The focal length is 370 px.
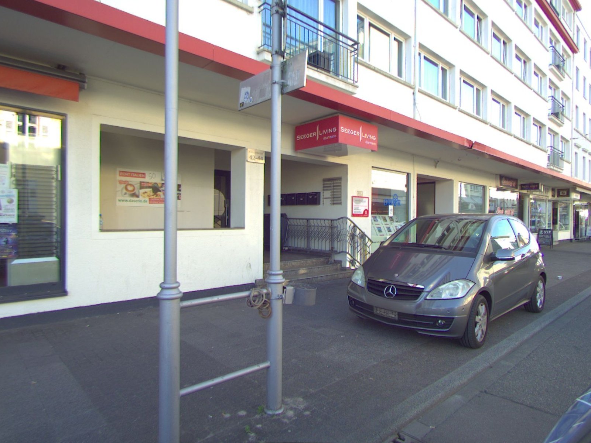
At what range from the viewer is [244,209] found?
702 centimetres

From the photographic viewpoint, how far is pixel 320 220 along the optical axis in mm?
9606

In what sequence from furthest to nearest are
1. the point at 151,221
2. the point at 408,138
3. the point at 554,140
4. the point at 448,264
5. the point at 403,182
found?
1. the point at 554,140
2. the point at 403,182
3. the point at 408,138
4. the point at 151,221
5. the point at 448,264

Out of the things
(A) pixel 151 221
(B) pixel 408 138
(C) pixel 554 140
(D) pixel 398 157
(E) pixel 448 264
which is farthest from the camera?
(C) pixel 554 140

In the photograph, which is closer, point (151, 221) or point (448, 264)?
point (448, 264)

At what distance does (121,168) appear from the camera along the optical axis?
7361 mm

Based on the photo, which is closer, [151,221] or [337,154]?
[151,221]

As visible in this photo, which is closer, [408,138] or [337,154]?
[337,154]

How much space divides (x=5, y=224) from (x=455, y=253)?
225 inches

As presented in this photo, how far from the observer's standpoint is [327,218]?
31.4 ft

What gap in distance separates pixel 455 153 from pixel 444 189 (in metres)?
2.16

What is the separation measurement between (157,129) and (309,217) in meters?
4.85

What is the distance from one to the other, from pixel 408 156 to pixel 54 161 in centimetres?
896

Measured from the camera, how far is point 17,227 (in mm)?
4710

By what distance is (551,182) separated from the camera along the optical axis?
20.5m

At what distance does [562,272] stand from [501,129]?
7865mm

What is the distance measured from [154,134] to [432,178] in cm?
1069

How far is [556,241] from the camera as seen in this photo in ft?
64.9

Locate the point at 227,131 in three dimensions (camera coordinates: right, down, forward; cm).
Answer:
(-125, -157, 667)

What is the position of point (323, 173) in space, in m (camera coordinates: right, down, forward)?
(0.73, -1.22, 9.69)

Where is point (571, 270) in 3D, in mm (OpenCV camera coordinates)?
(8137, 1380, 10859)

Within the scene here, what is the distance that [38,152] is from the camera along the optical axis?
4.90 metres

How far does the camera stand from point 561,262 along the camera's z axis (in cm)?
1272
